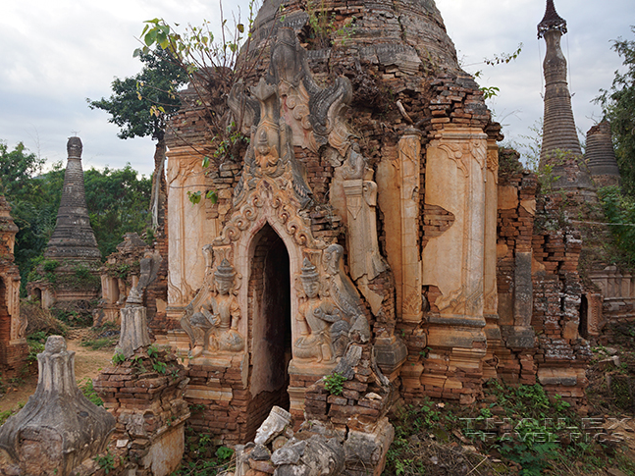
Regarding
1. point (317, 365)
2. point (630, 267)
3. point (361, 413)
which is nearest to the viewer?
point (361, 413)

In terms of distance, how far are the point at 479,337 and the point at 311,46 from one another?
566 centimetres

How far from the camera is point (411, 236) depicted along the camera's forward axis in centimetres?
751

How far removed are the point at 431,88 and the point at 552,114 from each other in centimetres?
1384

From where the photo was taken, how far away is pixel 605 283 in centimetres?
1678

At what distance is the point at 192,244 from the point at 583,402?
711 cm

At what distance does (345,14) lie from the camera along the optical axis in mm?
8913

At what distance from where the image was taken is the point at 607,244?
56.6 feet

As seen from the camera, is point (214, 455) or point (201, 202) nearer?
point (214, 455)

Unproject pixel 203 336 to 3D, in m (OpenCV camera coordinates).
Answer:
(-1.63, 1.41, 7.07)

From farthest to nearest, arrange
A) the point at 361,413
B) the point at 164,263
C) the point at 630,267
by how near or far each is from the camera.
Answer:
1. the point at 630,267
2. the point at 164,263
3. the point at 361,413

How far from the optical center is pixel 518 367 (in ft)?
27.1

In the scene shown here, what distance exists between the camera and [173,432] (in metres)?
6.43

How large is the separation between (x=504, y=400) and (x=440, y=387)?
105 cm

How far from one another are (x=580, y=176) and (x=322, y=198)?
14.4 meters

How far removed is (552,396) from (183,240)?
6717 millimetres

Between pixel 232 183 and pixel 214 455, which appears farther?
pixel 232 183

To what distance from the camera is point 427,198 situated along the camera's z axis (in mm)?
7778

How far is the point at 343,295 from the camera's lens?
6588 millimetres

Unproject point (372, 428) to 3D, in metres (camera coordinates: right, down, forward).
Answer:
(0.61, 2.10, 5.50)

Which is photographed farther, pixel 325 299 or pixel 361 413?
pixel 325 299

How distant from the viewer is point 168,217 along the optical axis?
9023mm

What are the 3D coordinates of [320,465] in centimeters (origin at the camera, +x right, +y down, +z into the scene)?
(3, 211, 459)
